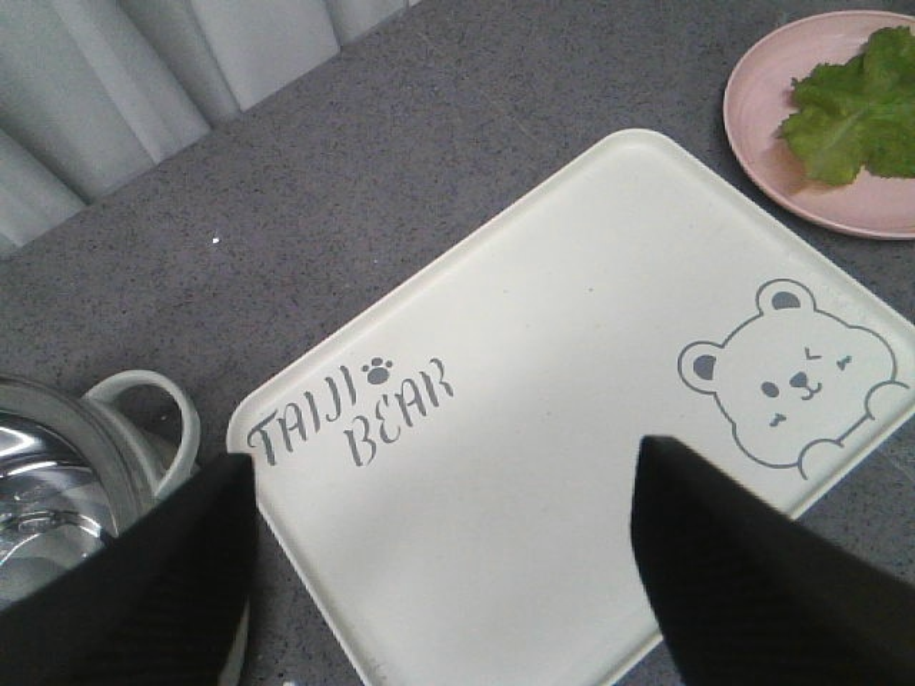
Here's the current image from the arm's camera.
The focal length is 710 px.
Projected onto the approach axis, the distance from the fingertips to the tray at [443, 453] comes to 27.9 centimetres.
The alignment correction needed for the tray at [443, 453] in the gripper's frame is 0.6 centimetres right and 17.4 centimetres down.
